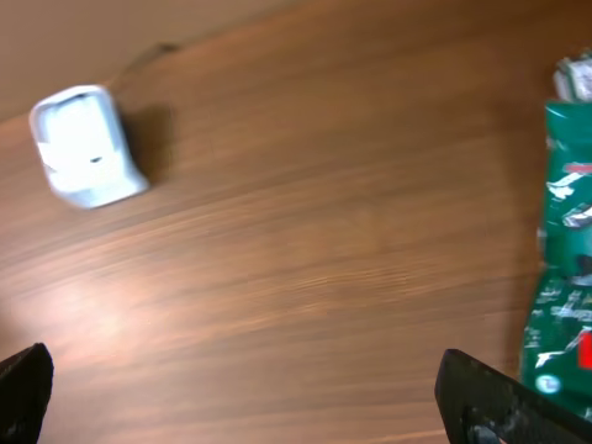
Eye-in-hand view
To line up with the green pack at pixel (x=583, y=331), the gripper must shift right.
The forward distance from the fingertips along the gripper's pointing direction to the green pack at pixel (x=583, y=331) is one hundred ninety-one millimetres.
